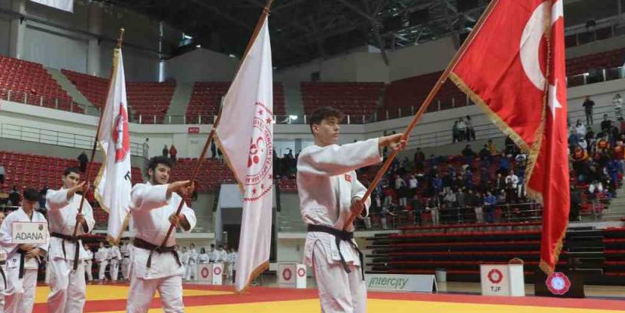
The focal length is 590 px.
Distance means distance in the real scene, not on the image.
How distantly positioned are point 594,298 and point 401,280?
436cm

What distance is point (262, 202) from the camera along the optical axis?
5.05m

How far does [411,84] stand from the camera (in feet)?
107

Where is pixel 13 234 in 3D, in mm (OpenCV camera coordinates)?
(-3503, 916, 6652)

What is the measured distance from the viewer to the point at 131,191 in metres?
5.12

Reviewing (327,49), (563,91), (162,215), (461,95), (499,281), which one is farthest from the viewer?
(327,49)

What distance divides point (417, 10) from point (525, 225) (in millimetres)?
17952

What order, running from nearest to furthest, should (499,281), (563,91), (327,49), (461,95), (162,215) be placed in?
(563,91)
(162,215)
(499,281)
(461,95)
(327,49)

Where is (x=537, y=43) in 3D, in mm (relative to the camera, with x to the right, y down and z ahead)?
(1516, -767, 4133)

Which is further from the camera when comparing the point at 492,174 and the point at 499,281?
the point at 492,174

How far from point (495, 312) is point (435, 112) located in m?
20.7

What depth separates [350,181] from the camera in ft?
14.1

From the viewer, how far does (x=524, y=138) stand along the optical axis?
3.97 meters

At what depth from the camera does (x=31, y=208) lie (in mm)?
6865

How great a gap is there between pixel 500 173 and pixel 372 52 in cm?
1712

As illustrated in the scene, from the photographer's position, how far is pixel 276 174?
26.7 meters

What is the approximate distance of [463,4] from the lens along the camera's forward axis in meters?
27.9

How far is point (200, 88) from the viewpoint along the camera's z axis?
33.2m

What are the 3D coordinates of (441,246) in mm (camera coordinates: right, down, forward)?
(4169, 2929, 19502)

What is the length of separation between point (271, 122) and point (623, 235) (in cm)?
1430

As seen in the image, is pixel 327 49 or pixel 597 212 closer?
pixel 597 212

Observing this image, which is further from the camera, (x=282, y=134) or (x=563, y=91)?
(x=282, y=134)

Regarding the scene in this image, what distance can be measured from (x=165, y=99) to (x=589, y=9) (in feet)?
71.7
